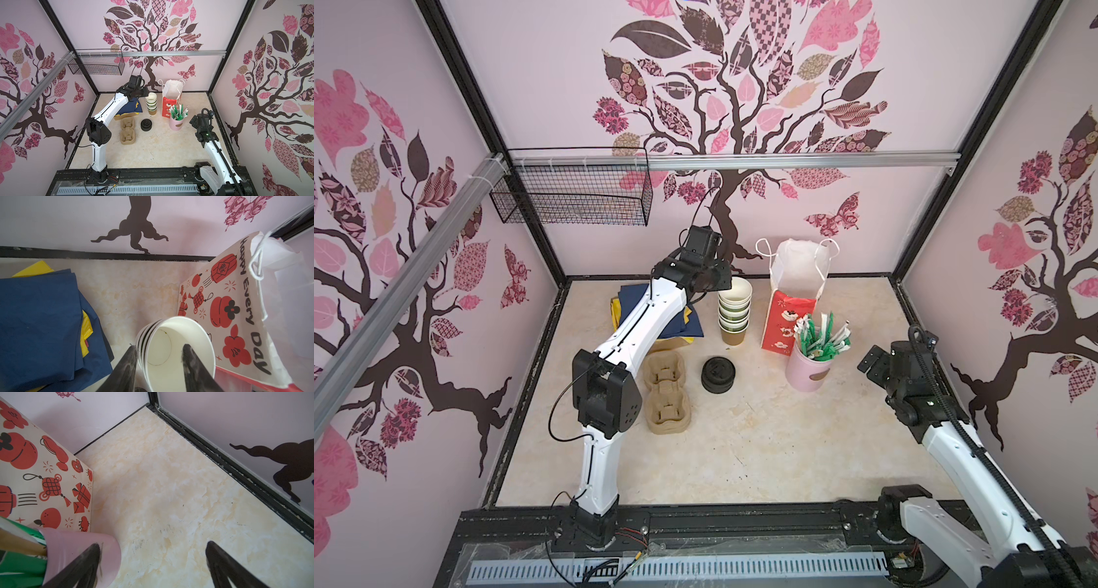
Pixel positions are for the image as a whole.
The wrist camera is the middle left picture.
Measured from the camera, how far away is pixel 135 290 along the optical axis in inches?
14.11

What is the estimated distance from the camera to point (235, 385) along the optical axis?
22.9cm

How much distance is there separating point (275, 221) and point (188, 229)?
371 mm

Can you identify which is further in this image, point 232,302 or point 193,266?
point 193,266

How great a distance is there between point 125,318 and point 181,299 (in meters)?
0.185

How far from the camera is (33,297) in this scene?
0.733 ft

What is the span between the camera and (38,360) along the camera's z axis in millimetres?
211

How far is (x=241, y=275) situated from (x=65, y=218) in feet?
1.326

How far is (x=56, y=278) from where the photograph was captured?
232 mm

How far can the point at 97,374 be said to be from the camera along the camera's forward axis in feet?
0.691

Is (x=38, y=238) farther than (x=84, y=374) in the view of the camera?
Yes

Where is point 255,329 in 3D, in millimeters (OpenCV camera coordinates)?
(125, 49, 142)

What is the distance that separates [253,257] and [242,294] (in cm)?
5.5

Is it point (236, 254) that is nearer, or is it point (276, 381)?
point (276, 381)

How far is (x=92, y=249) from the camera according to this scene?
0.364m

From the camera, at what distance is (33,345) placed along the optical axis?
21.5 cm

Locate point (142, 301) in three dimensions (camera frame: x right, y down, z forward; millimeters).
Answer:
(-54, 37, 353)

